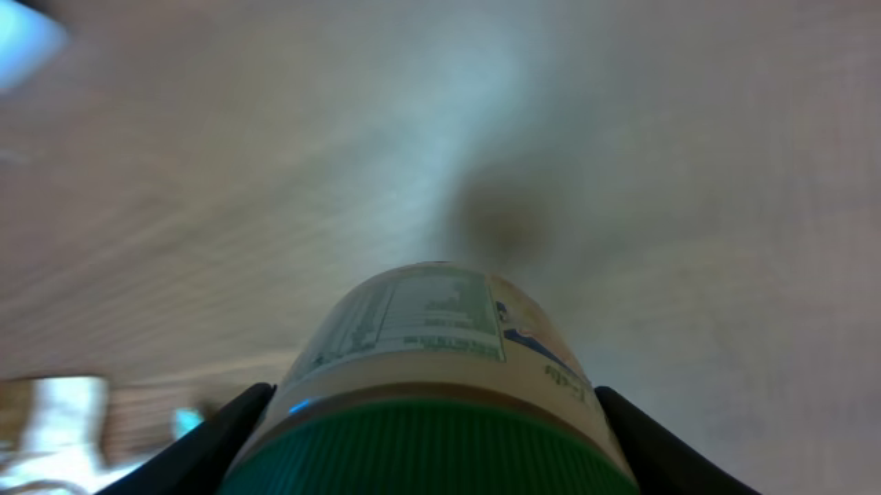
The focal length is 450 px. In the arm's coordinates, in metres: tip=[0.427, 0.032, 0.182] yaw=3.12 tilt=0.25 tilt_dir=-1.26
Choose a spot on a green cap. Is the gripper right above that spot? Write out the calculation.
Green cap: pixel (441, 447)
Spot straight below the gripper: (463, 244)
Offset right in the image ≈ 0.004 m
Offset up in the image ≈ 0.016 m, after correcting for the viewing angle (in raw pixels, the point is below the landing spot)
Image right, in the arm's axes = (cos(yaw), sin(yaw)) = (cos(3.12), sin(3.12)) = (-1.000, 0.022)
Image up, in the arm's axes = (-sin(yaw), cos(yaw)) = (-0.022, -1.000)
Move = offset right · image right + offset up · image up = 0.004 · (-1.000, 0.022) + 0.016 · (-0.022, -1.000) = (-0.004, -0.016) m
Goal = tip + move = (0.427, 0.032) + (-0.004, -0.016) = (0.423, 0.016) m
Distance to move = √((-0.004)² + (-0.016)²) = 0.016 m
Lined up (within 0.02 m)? 0.016 < 0.02, so yes
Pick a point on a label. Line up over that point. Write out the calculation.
Label: pixel (419, 315)
Spot straight below the gripper: (463, 244)
Offset right in the image ≈ -0.003 m
Offset up in the image ≈ 0.024 m, after correcting for the viewing angle (in raw pixels, the point is below the landing spot)
Image right, in the arm's axes = (cos(yaw), sin(yaw)) = (cos(3.12), sin(3.12)) = (-1.000, 0.022)
Image up, in the arm's axes = (-sin(yaw), cos(yaw)) = (-0.022, -1.000)
Move = offset right · image right + offset up · image up = -0.003 · (-1.000, 0.022) + 0.024 · (-0.022, -1.000) = (0.002, -0.024) m
Goal = tip + move = (0.427, 0.032) + (0.002, -0.024) = (0.429, 0.008) m
Distance to move = √(0.002² + (-0.024)²) = 0.024 m
Lined up to begin with (within 0.02 m)? 0.024 ≥ 0.02, so no
